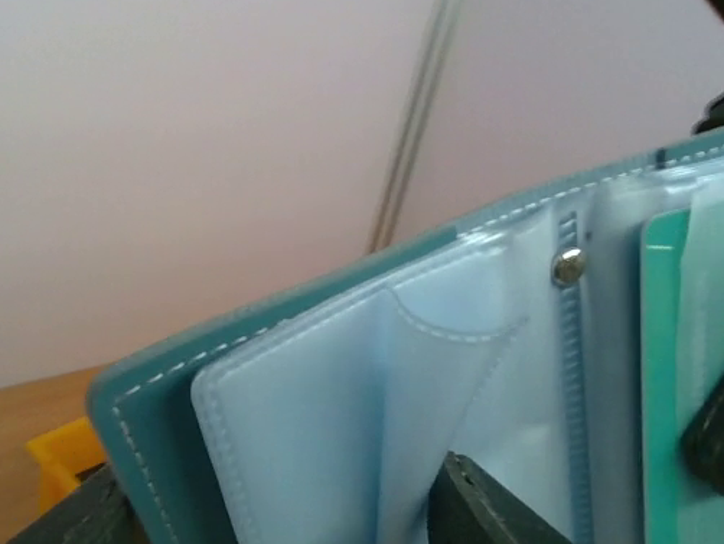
To be in line with the yellow bin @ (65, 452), the fingertips should slide 19.1 centimeters left.
Along the gripper's pointing direction, the yellow bin lies ahead of the fingertips by 28.4 centimeters.
